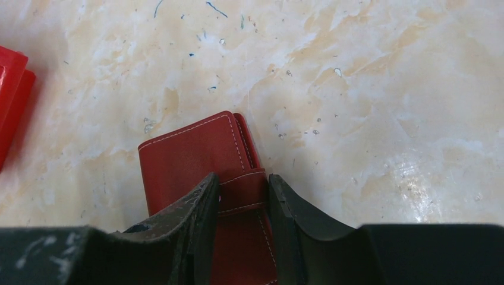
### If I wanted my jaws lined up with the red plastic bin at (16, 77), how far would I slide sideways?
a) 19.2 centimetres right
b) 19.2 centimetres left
b

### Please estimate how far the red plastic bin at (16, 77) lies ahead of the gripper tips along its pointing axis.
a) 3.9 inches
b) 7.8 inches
a

